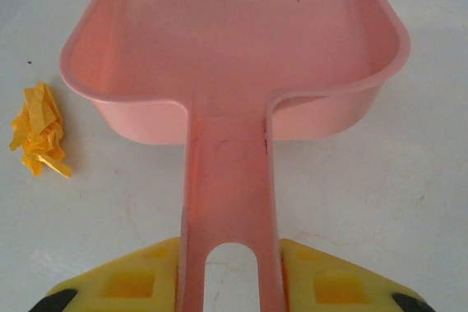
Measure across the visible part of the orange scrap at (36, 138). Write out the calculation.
Actual size ~ 5.3 cm
Opposite edges: (28, 88), (42, 170)
Size in pixels = sqrt((42 - 28)**2 + (170 - 88)**2) = 83 px
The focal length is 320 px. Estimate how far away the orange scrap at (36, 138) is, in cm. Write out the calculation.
Distance = focal length * actual size / size in pixels = 320 * 5.3 / 83 = 20.4 cm
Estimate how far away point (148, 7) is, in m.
0.177
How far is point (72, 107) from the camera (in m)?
0.208
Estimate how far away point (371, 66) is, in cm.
14.5
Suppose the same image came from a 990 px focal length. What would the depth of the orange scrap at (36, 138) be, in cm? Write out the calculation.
Distance = focal length * actual size / size in pixels = 990 * 5.3 / 83 = 63.2 cm
